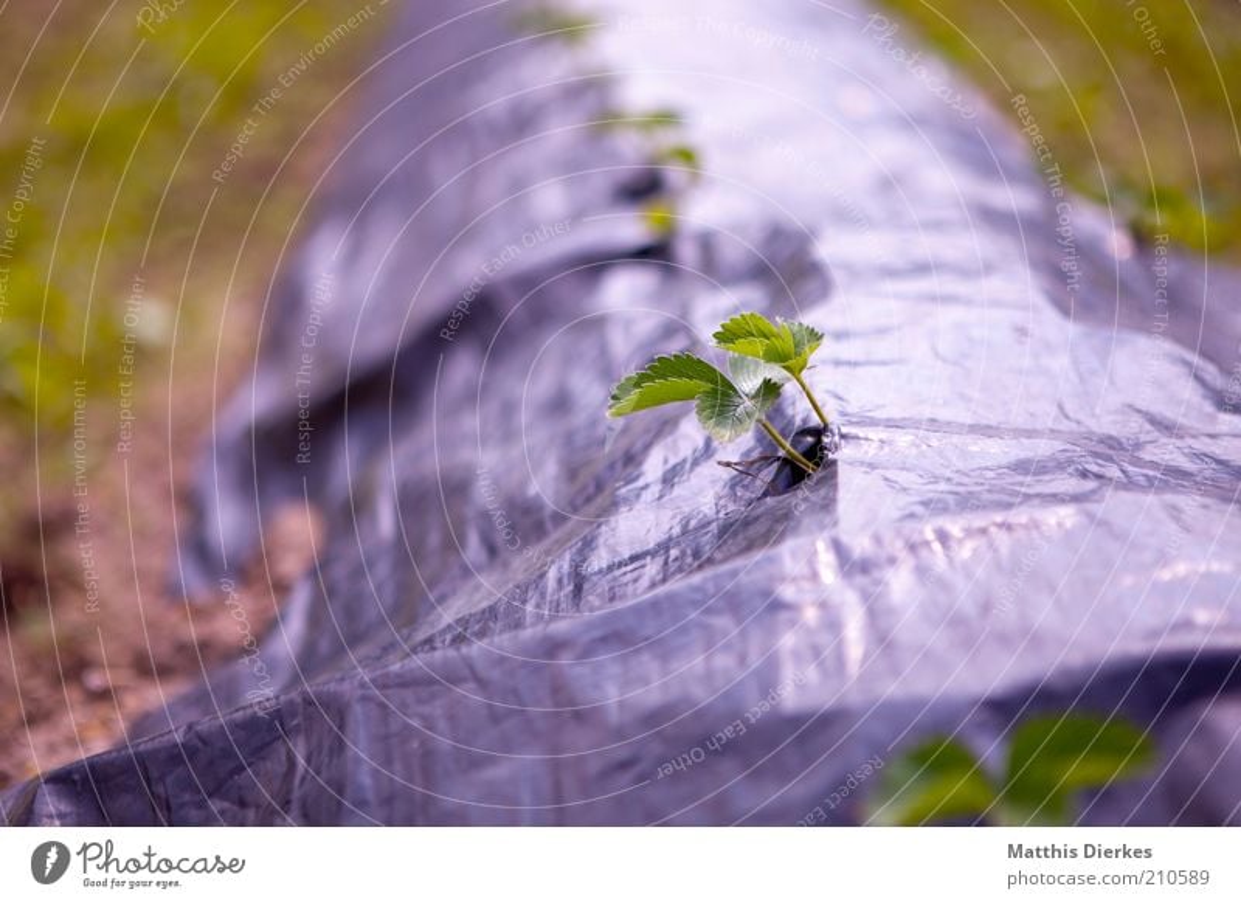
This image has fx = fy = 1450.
the blurred green leaf @ (933,785) broader than 6.7 cm

No.

Before I go further, how long is the serrated green leaf @ (1069,762)? Use centimetres.

~5.8 cm.

How far should the jaws open to grab the plant growing through plastic @ (736,387)? Use centimetres.

~8.5 cm.

Range to the green seedling @ (1024,776)? Use centimetres.

~56.1 cm.

